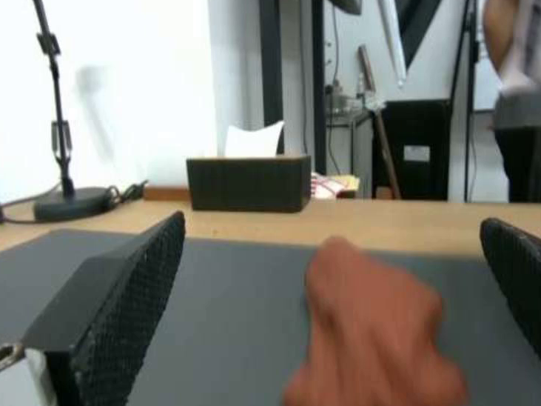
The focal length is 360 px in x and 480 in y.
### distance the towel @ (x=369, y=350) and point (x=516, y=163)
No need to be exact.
About 40 in

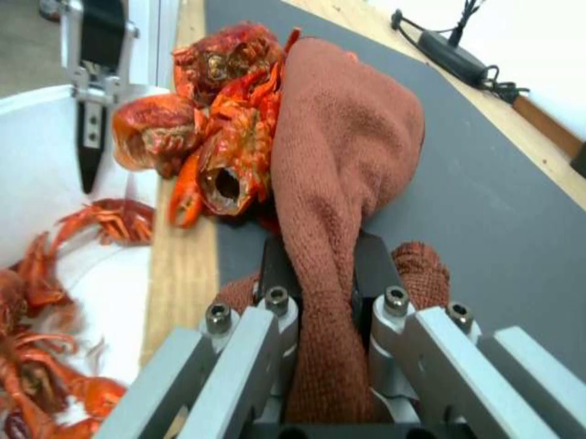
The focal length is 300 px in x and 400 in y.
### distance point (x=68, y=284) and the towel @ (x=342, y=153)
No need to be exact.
About 10 in

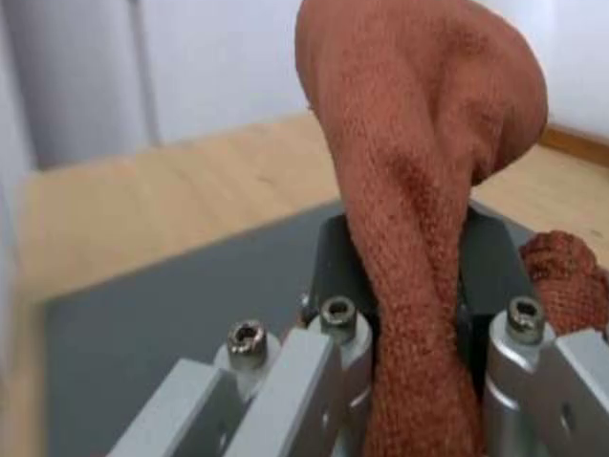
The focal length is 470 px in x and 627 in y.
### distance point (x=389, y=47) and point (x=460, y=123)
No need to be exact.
About 1 in

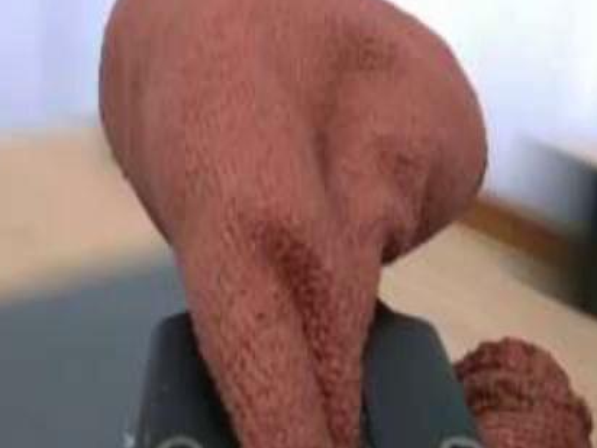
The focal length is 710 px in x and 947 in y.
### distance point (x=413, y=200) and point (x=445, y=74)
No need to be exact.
About 1 in

